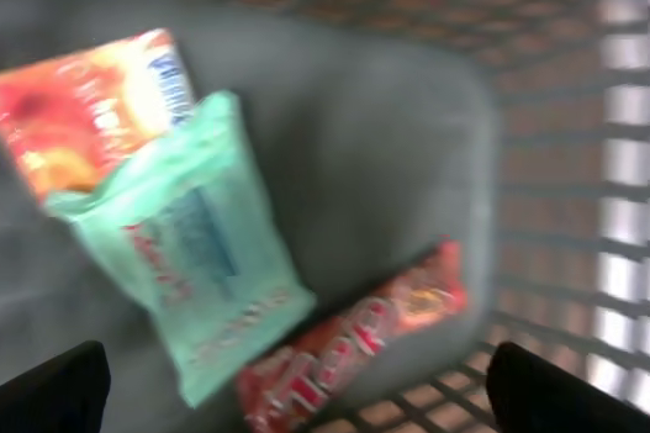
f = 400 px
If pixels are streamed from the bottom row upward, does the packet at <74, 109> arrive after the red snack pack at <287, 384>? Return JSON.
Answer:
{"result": "yes"}
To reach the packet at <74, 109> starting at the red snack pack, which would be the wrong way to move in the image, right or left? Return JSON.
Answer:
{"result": "right"}
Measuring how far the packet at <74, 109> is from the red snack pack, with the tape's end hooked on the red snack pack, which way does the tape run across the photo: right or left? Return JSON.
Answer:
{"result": "left"}
